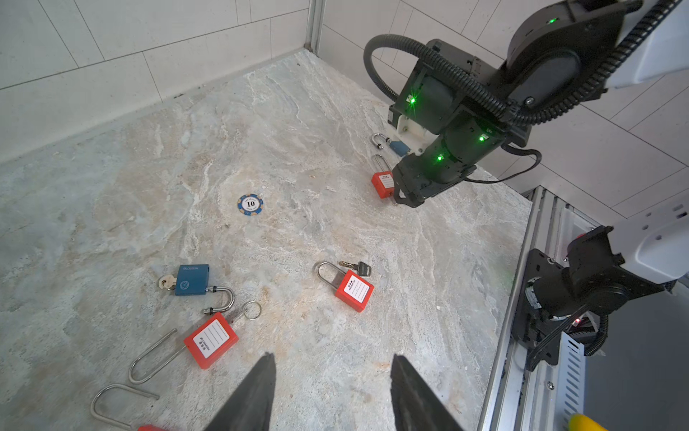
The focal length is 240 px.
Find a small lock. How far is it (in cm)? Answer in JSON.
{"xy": [355, 289], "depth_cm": 34.6}
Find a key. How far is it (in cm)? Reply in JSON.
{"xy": [362, 268], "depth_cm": 38.5}
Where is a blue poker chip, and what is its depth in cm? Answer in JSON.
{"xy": [249, 204], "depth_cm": 39.8}
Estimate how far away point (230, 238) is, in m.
0.365
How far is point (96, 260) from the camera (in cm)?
31.1
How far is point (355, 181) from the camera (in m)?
0.478
